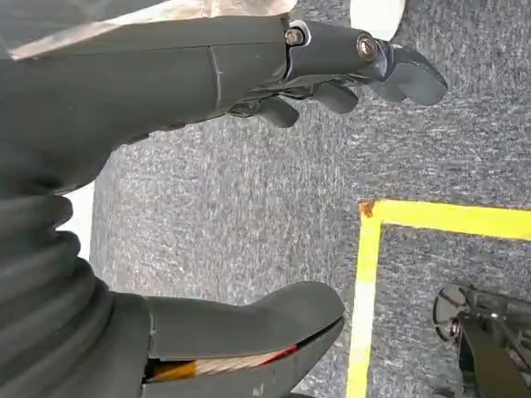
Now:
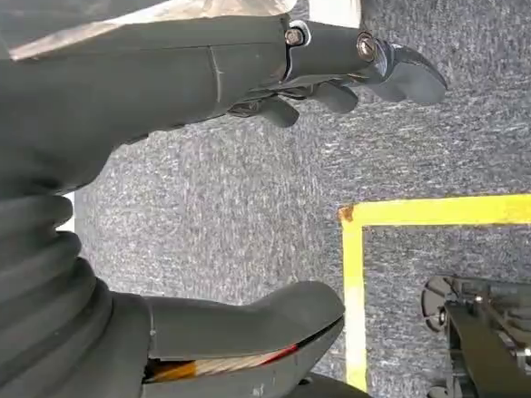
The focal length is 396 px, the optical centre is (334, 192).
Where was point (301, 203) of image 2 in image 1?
[321, 192]
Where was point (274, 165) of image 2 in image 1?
[298, 150]
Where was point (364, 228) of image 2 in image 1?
[383, 225]
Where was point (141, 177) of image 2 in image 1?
[163, 145]
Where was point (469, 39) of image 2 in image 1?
[518, 43]
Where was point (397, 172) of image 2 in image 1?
[423, 173]
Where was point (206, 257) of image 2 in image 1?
[220, 233]
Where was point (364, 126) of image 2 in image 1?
[395, 121]
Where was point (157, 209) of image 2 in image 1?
[176, 180]
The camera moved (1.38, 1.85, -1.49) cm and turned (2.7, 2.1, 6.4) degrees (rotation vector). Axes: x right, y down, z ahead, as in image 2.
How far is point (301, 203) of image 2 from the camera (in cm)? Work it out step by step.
Same point in image 1: (321, 192)
Lens distortion: small
Corrected for the turn = (321, 192) rotated by (-2.7, -2.1, -6.4) degrees = (308, 213)
Parallax in y = 213 - 203 = 10 px
Pixels from centre = 213 - 192 = 21 px
Depth = (focal length * move down - pixels from centre * move ahead) / parallax = (396 * 1.85 - 21 * (-1.49)) / 10 = (732.6 - (-31.29)) / 10 = 763.89 / 10 = 76.4 cm
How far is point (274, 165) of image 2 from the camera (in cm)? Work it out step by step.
Same point in image 1: (298, 150)
Lens distortion: small
Corrected for the turn = (298, 150) rotated by (-2.7, -2.1, -6.4) degrees = (280, 174)
Parallax in y = 174 - 165 = 9 px, too small to triangulate
Depth ~ 82.1 cm
